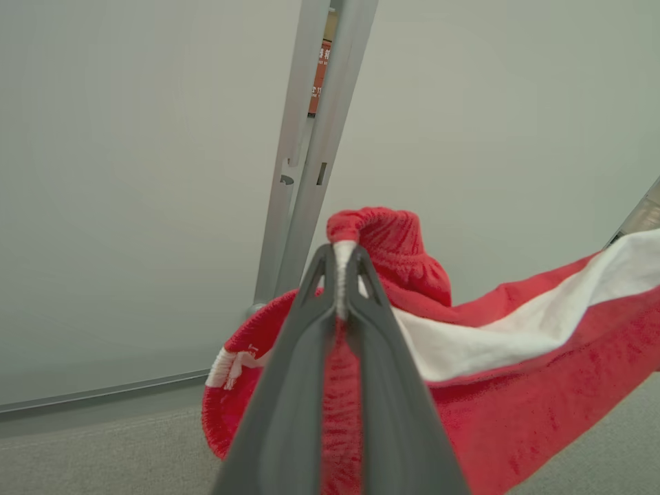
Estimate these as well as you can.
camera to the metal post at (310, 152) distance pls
The distance between the lens and the metal post at (310, 152) is 17 in.
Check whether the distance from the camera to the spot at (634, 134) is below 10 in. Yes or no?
No
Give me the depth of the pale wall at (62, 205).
The camera depth at the pale wall at (62, 205) is 14 in.
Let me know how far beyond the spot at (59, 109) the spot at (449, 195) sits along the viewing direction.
The distance from the camera to the spot at (449, 195) minus the distance to the spot at (59, 109) comes out to 10 in.
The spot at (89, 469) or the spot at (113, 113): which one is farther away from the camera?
From the camera's viewpoint, the farther of the spot at (89, 469) and the spot at (113, 113) is the spot at (113, 113).
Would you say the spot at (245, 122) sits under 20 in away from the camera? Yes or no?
Yes
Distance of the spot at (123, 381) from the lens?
The depth of the spot at (123, 381) is 22 in.
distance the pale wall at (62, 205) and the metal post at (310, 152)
Straight-line distance, the pale wall at (62, 205) to the metal post at (310, 152): 11 in.
